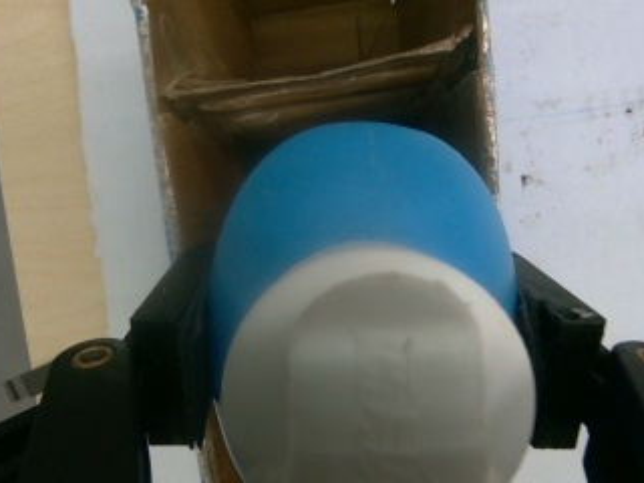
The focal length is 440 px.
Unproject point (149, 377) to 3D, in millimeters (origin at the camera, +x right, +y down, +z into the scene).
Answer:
(-29, 23, 73)

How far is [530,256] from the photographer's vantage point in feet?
0.97

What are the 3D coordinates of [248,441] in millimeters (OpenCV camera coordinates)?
(-10, 28, 61)

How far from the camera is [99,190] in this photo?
0.32 meters

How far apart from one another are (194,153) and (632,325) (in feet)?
0.99

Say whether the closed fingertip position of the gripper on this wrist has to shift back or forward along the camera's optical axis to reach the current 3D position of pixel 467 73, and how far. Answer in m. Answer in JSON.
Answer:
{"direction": "forward", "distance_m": 0.022}

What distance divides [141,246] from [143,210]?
27mm

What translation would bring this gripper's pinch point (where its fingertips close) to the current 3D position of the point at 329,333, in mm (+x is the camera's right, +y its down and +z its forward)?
(-3, 5, -55)

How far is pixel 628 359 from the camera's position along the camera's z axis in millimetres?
71

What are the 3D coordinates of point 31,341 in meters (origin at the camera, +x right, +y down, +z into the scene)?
(-0.239, 0.082, 0.347)

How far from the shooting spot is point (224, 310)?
81 millimetres

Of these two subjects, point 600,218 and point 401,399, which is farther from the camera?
point 600,218

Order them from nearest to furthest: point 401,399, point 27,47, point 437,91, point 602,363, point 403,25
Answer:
point 401,399
point 602,363
point 437,91
point 403,25
point 27,47

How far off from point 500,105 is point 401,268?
26.7cm

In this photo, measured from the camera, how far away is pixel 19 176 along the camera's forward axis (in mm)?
334

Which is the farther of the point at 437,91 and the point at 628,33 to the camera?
the point at 628,33

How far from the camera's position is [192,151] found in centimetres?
15.8

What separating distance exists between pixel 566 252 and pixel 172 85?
26.7cm

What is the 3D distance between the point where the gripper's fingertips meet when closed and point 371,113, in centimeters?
11.7

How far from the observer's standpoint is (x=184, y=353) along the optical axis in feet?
0.24

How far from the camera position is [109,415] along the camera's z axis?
0.06 meters

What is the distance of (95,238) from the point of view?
0.33 m

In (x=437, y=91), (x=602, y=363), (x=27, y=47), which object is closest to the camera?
(x=602, y=363)

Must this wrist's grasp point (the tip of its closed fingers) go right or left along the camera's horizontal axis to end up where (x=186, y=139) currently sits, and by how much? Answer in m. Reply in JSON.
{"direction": "left", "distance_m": 0.053}

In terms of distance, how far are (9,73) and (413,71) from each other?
0.34 meters

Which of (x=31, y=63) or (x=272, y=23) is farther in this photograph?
(x=31, y=63)

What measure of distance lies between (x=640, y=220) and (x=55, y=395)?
0.34 meters
